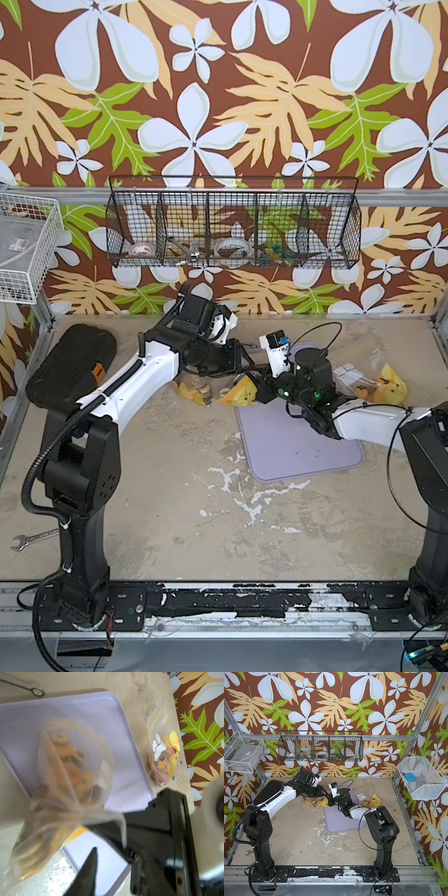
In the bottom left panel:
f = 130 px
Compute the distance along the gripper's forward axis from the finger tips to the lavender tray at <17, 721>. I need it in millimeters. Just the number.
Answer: 154
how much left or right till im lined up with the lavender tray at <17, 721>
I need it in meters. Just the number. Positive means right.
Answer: -0.16
